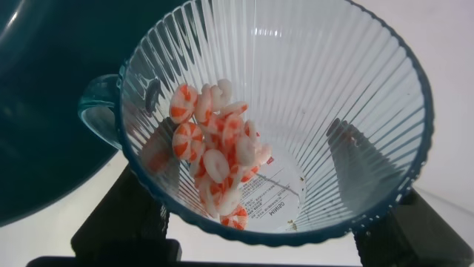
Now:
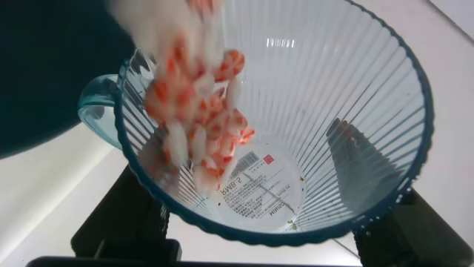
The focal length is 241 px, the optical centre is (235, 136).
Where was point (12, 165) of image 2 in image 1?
[77, 217]
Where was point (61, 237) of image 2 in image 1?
out of view
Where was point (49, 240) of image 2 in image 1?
out of view
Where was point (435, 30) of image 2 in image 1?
out of view
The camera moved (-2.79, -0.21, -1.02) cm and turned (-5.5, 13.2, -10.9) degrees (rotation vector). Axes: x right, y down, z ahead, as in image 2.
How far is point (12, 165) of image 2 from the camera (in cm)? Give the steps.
Match in image 1: (77, 217)
Lens distortion: small
Corrected for the turn = (77, 217) rotated by (5.5, -13.2, 10.9) degrees = (-27, 164)
Parallax in x = -27 - 12 = -39 px
Pixels from centre = -27 - 235 = -262 px
Depth = (focal length · move right - pixels from centre · move ahead) / parallax = (241 · (-2.79) - (-262) · (-1.02)) / (-39) = (-672.39 - 267.24) / (-39) = -939.63 / (-39) = 24.1 cm
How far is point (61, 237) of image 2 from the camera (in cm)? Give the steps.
Match in image 1: out of view, so can't triangulate
Depth ≈ 42.8 cm
